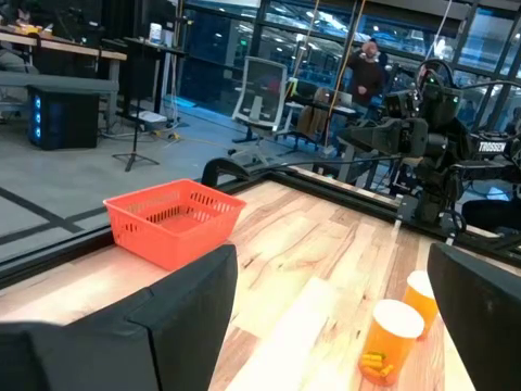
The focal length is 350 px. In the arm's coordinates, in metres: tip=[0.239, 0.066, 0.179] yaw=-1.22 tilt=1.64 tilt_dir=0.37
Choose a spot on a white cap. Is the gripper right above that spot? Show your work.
White cap: pixel (396, 316)
Spot straight below the gripper: below the image
Gap right in the image ≈ 0.104 m
Gap up in the image ≈ 0.173 m
Image right, in the arm's axes = (cos(yaw), sin(yaw)) = (cos(-1.22), sin(-1.22)) = (0.344, -0.939)
Image up, in the arm's axes = (-sin(yaw), cos(yaw)) = (0.939, 0.344)
Move = gap right · image right + gap up · image up = 0.104 · (0.344, -0.939) + 0.173 · (0.939, 0.344) = (0.198, -0.038) m
Target = tip + move = (0.239, 0.066) + (0.198, -0.038) = (0.437, 0.028) m
Distance to move = √(0.198² + (-0.038)²) = 0.202 m
Lined up (within 0.02 m)? 0.202 ≥ 0.02, so no
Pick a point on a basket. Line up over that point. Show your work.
Basket: pixel (173, 218)
Spot straight below the gripper: below the image
Gap right in the image ≈ -0.165 m
Gap up in the image ≈ 0.373 m
Image right, in the arm's axes = (cos(yaw), sin(yaw)) = (cos(-1.22), sin(-1.22)) = (0.344, -0.939)
Image up, in the arm's axes = (-sin(yaw), cos(yaw)) = (0.939, 0.344)
Move = gap right · image right + gap up · image up = -0.165 · (0.344, -0.939) + 0.373 · (0.939, 0.344) = (0.293, 0.283) m
Target = tip + move = (0.239, 0.066) + (0.293, 0.283) = (0.532, 0.349) m
Distance to move = √(0.293² + 0.283²) = 0.407 m
Already lined up (within 0.02 m)? 0.407 ≥ 0.02, so no
